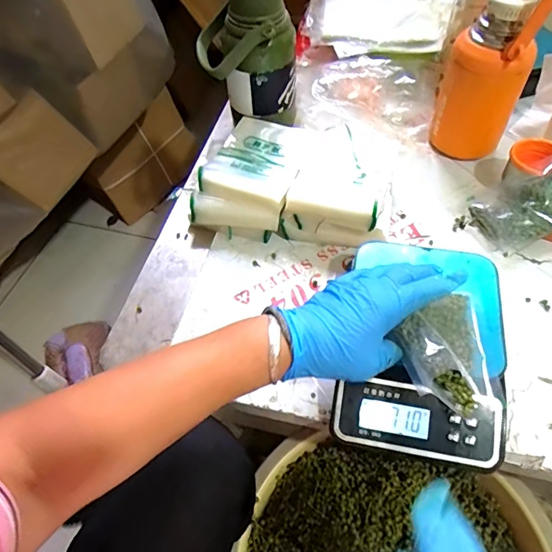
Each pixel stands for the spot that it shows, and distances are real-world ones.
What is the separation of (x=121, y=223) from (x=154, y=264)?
687mm

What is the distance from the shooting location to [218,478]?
0.412m

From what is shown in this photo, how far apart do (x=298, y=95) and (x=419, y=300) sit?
0.457 metres

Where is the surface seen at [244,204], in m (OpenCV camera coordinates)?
(-0.038, -0.088, 0.553)

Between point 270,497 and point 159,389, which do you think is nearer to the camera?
point 159,389

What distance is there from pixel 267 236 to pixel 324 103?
0.835ft

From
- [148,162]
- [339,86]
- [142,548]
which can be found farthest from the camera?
[148,162]

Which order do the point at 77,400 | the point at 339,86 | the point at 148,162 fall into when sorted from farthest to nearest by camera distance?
1. the point at 148,162
2. the point at 339,86
3. the point at 77,400

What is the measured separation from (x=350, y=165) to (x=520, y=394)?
0.321 m

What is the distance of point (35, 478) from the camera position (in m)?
0.269

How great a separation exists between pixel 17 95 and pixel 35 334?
22.97 inches

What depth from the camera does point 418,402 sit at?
1.353 ft

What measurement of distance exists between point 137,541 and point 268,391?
0.167m

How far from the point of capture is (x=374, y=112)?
690mm

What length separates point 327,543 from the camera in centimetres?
46.4

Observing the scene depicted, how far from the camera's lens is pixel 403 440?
1.334ft

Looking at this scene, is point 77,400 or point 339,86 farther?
point 339,86

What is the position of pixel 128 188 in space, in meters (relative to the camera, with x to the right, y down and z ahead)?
(-0.374, -0.222, 1.145)

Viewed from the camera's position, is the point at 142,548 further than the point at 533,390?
No

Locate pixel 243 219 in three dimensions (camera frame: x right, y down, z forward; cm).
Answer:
(-4.1, -7.0, 56.4)

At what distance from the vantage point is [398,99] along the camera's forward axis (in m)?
0.693

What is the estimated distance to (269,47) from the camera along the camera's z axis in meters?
0.579

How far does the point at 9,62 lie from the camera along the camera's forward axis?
0.656m
